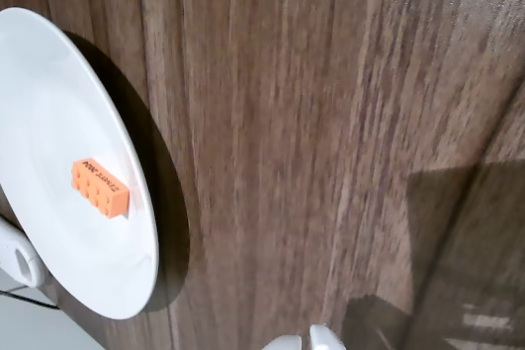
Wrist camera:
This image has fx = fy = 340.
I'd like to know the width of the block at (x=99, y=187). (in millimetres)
20 mm
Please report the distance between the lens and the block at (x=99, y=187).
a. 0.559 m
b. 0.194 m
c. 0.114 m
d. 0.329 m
b
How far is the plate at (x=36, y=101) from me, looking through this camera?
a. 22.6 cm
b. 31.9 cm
a
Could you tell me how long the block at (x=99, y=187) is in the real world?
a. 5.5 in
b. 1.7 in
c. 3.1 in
b
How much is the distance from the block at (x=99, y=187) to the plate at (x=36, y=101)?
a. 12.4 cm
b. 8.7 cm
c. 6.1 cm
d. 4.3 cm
b
